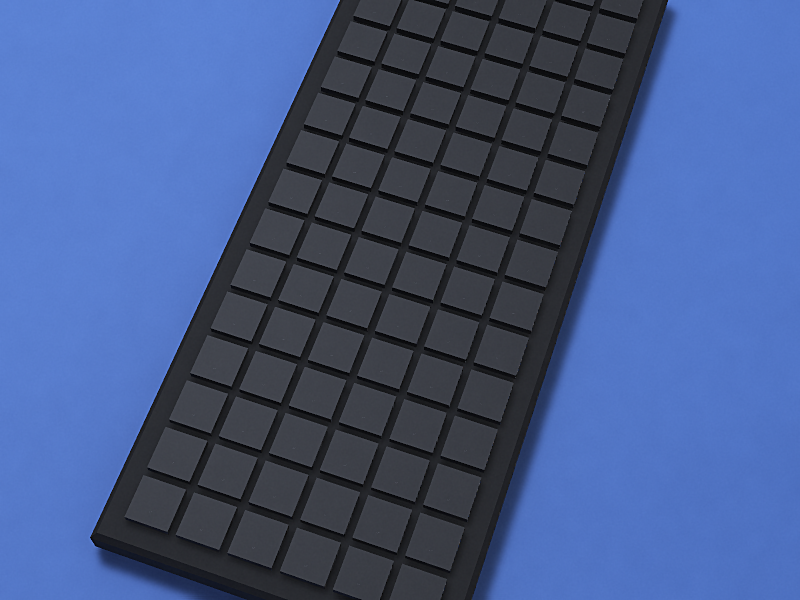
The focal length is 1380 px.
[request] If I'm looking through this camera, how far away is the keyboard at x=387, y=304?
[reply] 50.9 cm
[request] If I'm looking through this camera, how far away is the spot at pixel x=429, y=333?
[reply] 50.4 cm
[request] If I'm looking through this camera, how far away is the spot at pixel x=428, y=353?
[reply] 50.4 cm
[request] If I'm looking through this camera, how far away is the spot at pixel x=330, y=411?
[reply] 49.0 cm
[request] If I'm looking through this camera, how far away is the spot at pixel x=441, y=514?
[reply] 47.6 cm
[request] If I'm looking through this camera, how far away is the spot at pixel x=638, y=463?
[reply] 50.0 cm
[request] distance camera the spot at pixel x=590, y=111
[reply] 54.9 cm
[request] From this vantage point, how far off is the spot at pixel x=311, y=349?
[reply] 50.4 cm
